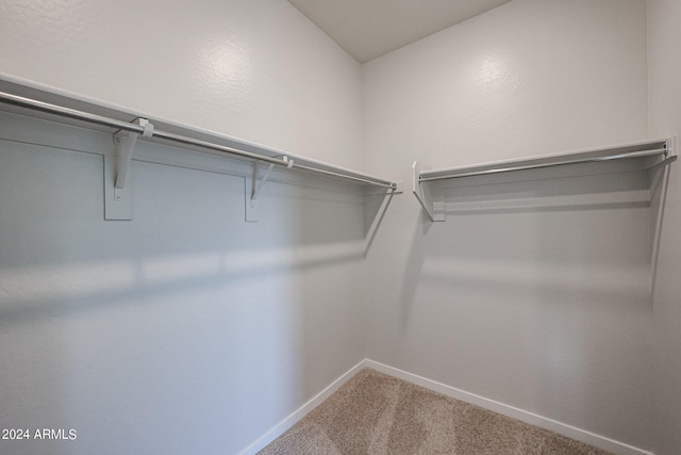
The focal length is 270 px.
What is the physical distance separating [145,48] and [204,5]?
0.38m

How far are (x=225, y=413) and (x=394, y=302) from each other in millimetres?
1309

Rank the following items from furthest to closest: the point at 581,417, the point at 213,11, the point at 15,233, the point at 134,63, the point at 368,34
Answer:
the point at 368,34 → the point at 581,417 → the point at 213,11 → the point at 134,63 → the point at 15,233

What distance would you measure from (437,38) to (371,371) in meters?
2.55

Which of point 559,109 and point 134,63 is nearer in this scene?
point 134,63

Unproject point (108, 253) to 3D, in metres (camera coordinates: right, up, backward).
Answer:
(-0.82, -0.09, -0.95)

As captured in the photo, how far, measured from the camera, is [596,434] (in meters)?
1.43

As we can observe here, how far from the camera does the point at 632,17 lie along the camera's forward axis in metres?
1.33

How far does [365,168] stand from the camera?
226 centimetres

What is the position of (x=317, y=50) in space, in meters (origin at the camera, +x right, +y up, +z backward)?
(-0.16, 1.20, -1.83)

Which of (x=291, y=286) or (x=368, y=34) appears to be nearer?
(x=291, y=286)

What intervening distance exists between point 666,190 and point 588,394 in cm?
110

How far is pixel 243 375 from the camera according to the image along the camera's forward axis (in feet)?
4.47

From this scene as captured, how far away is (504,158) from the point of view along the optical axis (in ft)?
5.43

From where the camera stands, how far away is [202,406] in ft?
3.94

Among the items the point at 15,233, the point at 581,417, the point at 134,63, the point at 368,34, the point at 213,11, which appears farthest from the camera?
the point at 368,34

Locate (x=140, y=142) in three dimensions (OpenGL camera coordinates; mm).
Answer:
(-753, 321, -1015)

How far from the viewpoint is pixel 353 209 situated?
215 cm

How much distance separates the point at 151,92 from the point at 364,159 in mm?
1531

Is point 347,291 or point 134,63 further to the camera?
point 347,291

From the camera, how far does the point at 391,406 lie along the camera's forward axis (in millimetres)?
1761

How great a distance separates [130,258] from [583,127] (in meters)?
2.23

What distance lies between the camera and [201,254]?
1204 mm
